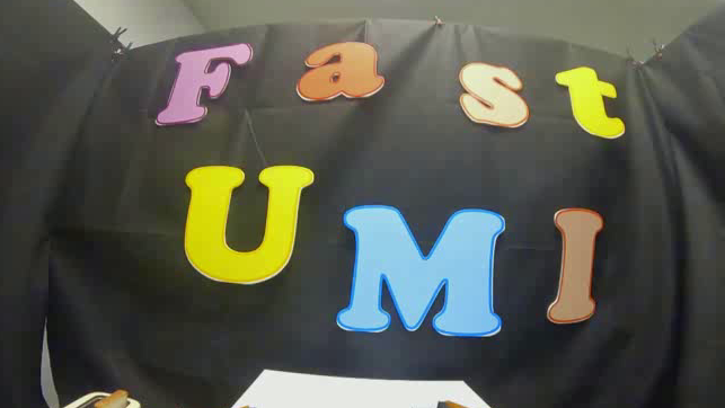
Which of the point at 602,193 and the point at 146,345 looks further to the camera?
the point at 602,193

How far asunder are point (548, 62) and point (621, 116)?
286 millimetres

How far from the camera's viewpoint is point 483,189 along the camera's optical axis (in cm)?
80.0

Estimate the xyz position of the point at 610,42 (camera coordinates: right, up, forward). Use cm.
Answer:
(146.7, 120.3, 163.6)

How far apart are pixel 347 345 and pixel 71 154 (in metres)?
1.01

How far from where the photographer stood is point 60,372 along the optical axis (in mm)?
677

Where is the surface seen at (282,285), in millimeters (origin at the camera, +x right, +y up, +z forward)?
(-169, -194, 747)

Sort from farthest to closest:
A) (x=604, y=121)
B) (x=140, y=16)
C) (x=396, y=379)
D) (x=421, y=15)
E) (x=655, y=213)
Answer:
(x=421, y=15), (x=140, y=16), (x=604, y=121), (x=655, y=213), (x=396, y=379)

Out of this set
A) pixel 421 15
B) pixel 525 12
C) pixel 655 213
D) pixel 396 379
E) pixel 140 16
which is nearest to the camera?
pixel 396 379

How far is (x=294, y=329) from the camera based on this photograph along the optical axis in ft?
2.36

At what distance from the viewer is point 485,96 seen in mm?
912

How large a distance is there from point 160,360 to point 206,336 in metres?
0.15

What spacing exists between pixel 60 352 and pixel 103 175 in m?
0.59

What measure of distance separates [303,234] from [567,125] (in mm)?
757

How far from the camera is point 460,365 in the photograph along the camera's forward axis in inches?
26.60

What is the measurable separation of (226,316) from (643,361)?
102.2cm

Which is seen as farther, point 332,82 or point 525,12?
point 525,12

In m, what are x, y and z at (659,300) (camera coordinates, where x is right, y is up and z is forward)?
(0.752, -0.229, 0.677)

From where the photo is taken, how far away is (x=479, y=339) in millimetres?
689

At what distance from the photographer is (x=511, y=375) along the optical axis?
2.220 feet

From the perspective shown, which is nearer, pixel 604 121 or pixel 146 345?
pixel 146 345

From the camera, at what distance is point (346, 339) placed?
2.317ft

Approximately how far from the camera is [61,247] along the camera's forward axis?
30.49 inches
